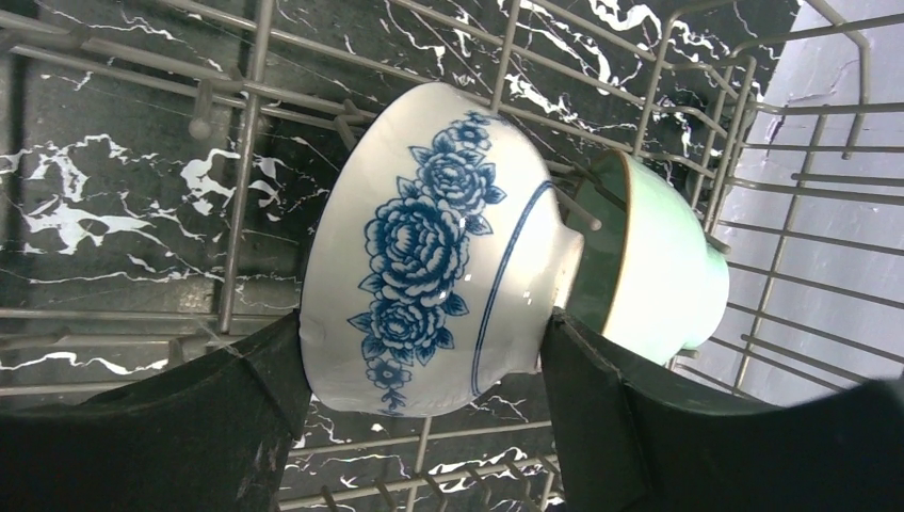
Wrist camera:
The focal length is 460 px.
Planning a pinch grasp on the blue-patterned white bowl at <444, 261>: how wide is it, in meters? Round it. My estimate is 0.07 m.
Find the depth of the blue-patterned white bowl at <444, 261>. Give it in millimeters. About 115 mm from the camera.
